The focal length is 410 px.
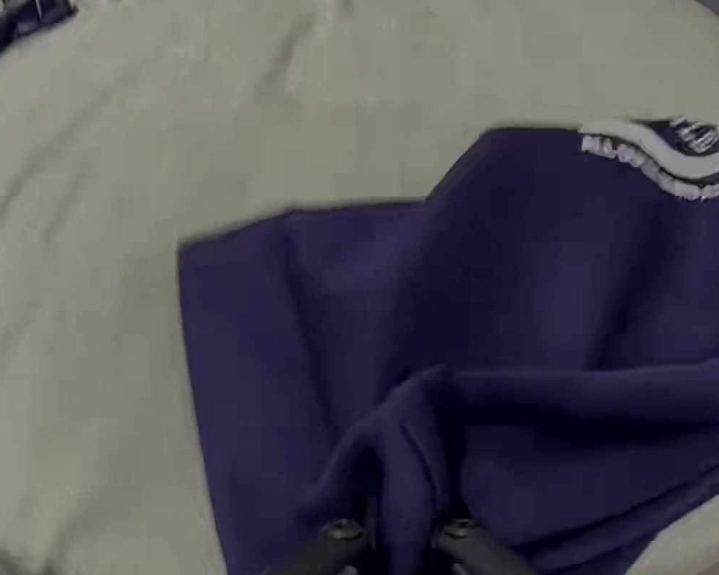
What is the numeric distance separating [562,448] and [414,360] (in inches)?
2.26

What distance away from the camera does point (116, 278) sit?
0.184m

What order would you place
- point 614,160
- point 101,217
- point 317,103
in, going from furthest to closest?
1. point 317,103
2. point 101,217
3. point 614,160

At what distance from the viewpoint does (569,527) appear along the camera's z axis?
0.097 m

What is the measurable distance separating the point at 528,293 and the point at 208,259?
0.445ft

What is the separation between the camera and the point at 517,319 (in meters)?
0.139

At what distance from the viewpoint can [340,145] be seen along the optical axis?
0.659ft

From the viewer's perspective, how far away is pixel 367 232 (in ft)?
0.533

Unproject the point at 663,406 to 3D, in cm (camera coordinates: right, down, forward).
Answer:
(9.9, 3.7, 10.5)

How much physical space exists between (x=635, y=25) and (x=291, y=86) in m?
0.384

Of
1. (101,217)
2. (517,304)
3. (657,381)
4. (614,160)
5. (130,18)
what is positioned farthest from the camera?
(130,18)

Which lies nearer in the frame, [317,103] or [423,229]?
[423,229]

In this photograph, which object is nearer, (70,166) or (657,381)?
(657,381)

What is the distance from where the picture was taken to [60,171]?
21.7cm

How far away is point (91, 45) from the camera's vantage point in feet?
1.146

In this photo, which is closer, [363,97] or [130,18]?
[363,97]

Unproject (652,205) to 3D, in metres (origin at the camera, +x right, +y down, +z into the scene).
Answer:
(0.132, -0.042, 0.154)

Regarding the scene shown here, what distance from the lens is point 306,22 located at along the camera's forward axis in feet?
0.964

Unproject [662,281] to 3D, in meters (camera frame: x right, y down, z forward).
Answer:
(0.126, -0.006, 0.140)

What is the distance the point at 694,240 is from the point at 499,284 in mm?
103

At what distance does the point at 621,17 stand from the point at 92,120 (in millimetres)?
514

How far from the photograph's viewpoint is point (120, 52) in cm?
31.5

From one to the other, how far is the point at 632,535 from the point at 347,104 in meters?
0.241
